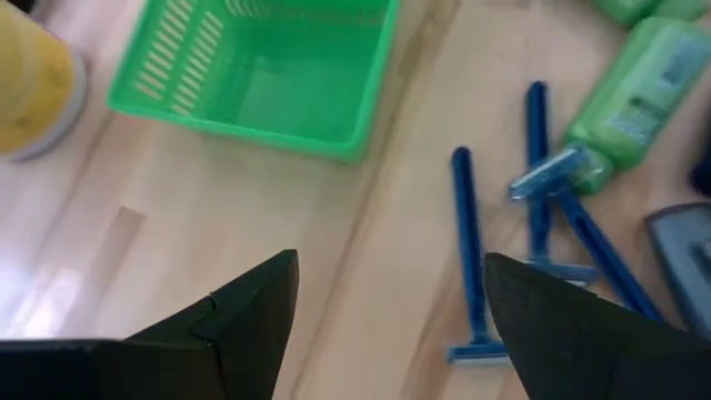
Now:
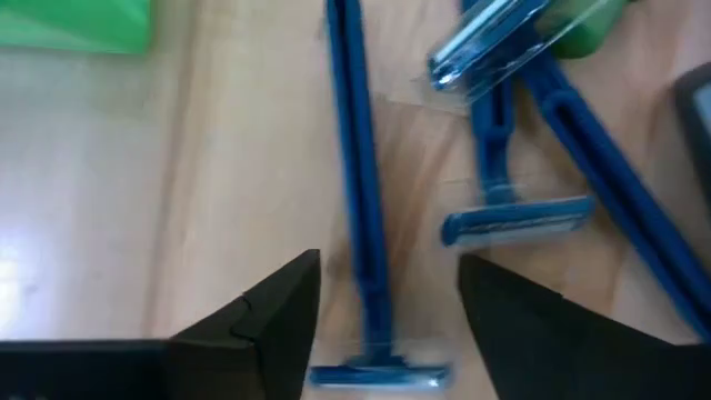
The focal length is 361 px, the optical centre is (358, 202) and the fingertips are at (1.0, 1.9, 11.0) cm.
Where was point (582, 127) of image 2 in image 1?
[589, 230]
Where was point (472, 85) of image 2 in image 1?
[531, 201]
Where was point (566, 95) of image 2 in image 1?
[581, 213]
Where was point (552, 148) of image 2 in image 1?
[575, 241]
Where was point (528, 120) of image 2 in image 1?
[562, 225]
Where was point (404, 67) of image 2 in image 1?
[493, 188]
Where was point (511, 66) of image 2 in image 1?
[552, 195]
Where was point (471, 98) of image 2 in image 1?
[530, 208]
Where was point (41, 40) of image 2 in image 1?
[301, 149]
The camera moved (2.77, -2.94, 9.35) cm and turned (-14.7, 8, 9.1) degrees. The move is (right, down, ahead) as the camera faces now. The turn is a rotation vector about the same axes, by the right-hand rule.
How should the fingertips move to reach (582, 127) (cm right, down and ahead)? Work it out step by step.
Match in image 1: (589, 230)
Lens distortion: small
With the camera's turn undone = (589, 230) rotated by (14.7, -8, -9.1) degrees = (522, 107)
Parallax in x = 522 - 582 = -60 px
Pixels from centre = 522 - 358 = 164 px
Depth = (focal length · move right - pixels from centre · move ahead) / parallax = (361 · 2.77 - 164 · 9.35) / (-60) = (999.97 - 1533.4) / (-60) = -533.43 / (-60) = 8.9 cm
Right of the camera = (x - centre x) · depth / focal length = (582 - 358) · 8.9 / 361 = 5.5 cm
Down from the camera = (y - centre y) · depth / focal length = (127 - 202) · 8.9 / 361 = -1.8 cm
From the fingertips = (right, down, depth) - fingertips = (5.5, -1.8, 8.9) - (1.0, 1.9, 11.0) = (4.5, -3.7, -2.1) cm
Between the fingers? no
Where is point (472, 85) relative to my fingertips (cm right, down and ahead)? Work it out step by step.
Match in image 1: (531, 201)
Lens distortion: small
With the camera's turn undone = (531, 201) rotated by (14.7, -8, -9.1) degrees = (469, 86)
Parallax in x = 469 - 472 = -3 px, too small to triangulate
Estimated depth ≈ 9.6 cm
Right of the camera = (x - centre x) · depth / focal length = (472 - 358) · 9.6 / 361 = 3.0 cm
Down from the camera = (y - centre y) · depth / focal length = (85 - 202) · 9.6 / 361 = -3.1 cm
From the fingertips = (right, down, depth) - fingertips = (3.0, -3.1, 9.6) - (1.0, 1.9, 11.0) = (2.0, -5.0, -1.4) cm
Between the fingers? no
